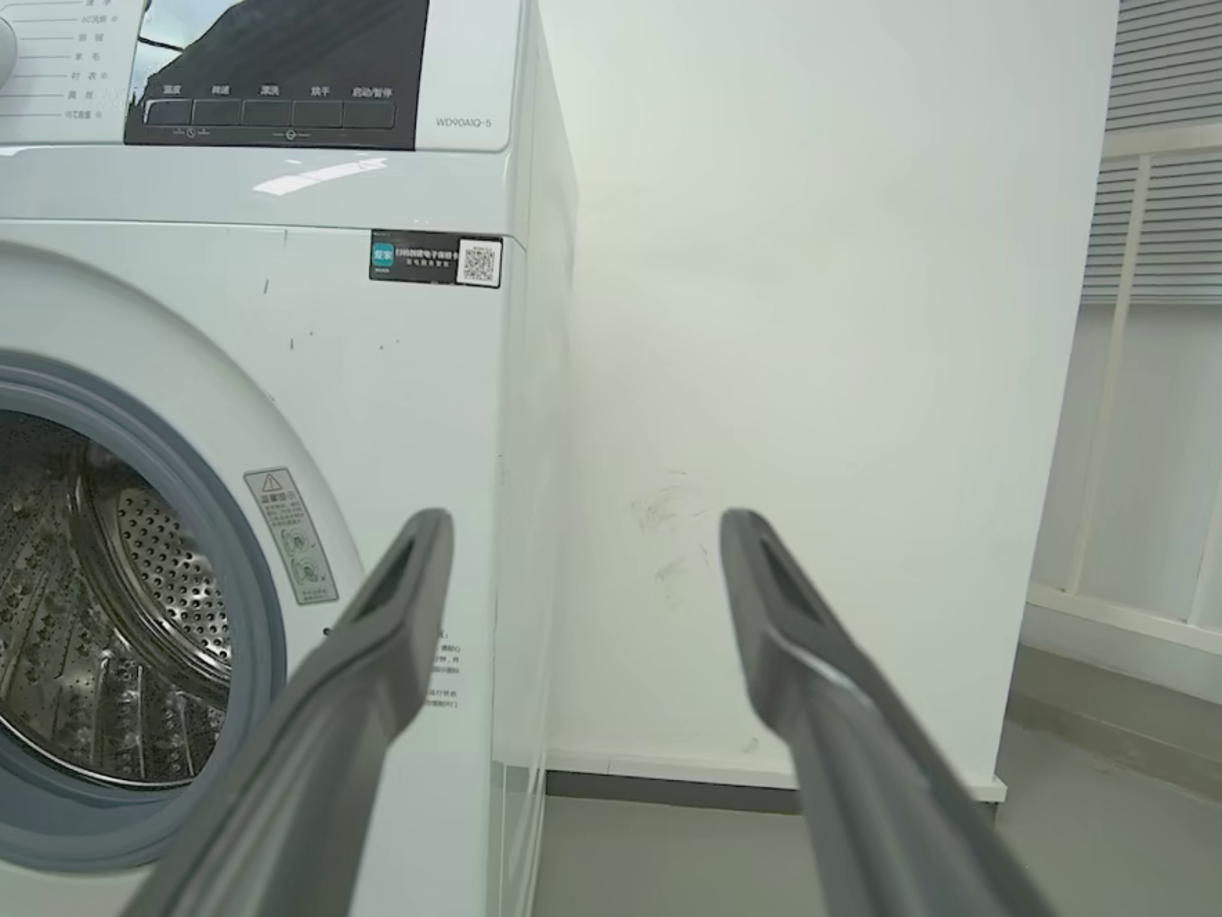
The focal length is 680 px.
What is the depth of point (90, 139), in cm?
34.6
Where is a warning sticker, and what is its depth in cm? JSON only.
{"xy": [270, 482], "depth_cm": 38.7}
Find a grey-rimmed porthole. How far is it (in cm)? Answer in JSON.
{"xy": [43, 631], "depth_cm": 71.7}
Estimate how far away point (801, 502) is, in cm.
98.6
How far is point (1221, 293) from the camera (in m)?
1.253
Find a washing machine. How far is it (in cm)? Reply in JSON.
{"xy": [134, 251], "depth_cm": 35.1}
